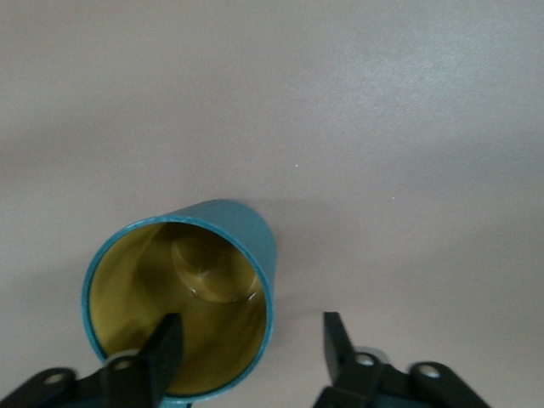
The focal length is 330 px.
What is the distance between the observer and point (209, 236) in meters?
0.217

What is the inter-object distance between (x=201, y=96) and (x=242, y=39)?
0.046 m

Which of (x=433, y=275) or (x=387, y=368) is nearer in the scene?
(x=387, y=368)

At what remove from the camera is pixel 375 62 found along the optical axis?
214mm

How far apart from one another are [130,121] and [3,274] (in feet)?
0.496

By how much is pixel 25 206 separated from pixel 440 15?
31.3cm

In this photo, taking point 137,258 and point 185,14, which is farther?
point 185,14

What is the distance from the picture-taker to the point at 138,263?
0.174 m

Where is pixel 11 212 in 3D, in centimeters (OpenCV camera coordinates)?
(-19.2, 0.5, 23.8)

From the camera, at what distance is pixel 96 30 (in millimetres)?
220

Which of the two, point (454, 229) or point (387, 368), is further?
point (454, 229)

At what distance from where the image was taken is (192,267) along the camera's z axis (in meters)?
0.216

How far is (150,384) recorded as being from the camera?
11.3 centimetres

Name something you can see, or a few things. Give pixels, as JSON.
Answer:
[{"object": "cup", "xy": [234, 223]}]

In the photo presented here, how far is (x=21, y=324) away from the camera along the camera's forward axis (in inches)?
9.71

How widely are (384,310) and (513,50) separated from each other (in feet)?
0.621

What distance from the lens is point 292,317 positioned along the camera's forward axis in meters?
0.231

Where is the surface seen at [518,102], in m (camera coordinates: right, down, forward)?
(0.158, -0.067, 0.211)
